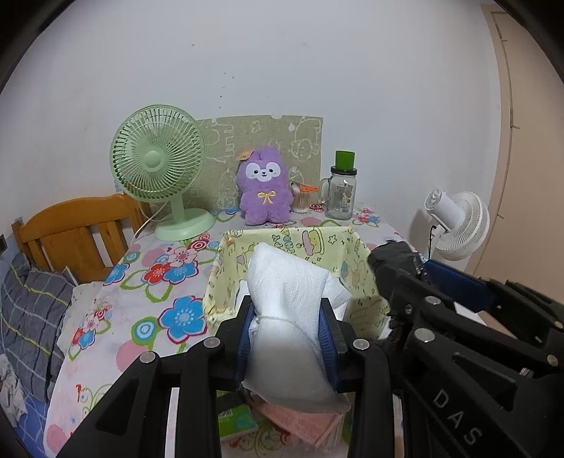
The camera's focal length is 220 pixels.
camera range to the purple plush toy seen at (265, 192) (cm): 53.1
the folded pink cloth seen at (300, 425) depth (from camera) (cm): 14.5
the green lid seen at (345, 160) vs the flowered tablecloth seen at (141, 299) depth delta (cm): 20.3
camera-to-green fan seen at (159, 169) distance (cm): 36.1
the yellow cartoon-print fabric basket seen at (338, 247) z distance from camera (cm): 33.1
nearer the camera, point (347, 276) or point (427, 185): point (347, 276)
direct distance the green fan seen at (159, 169)–the folded pink cloth seen at (300, 425) (cm): 46.2
